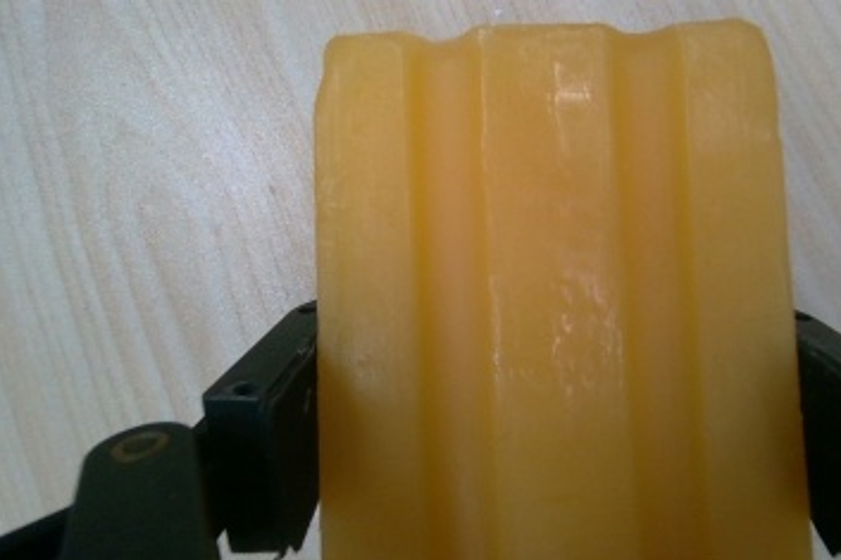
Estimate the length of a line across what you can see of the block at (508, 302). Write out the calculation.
Physical size: about 6.2 cm
Edges: (319, 308), (788, 294)
Size in pixels = sqrt((788 - 319)^2 + (308 - 294)^2) = 469 px
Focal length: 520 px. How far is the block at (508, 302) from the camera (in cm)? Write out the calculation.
Distance = focal length * physical size / size in pixels = 520 * 6.2 / 469 = 6.9 cm
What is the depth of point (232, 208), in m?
0.11
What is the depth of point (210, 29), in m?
0.11
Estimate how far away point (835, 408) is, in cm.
6.6
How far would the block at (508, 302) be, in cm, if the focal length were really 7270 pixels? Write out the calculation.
Distance = focal length * physical size / size in pixels = 7270 * 6.2 / 469 = 96.1 cm
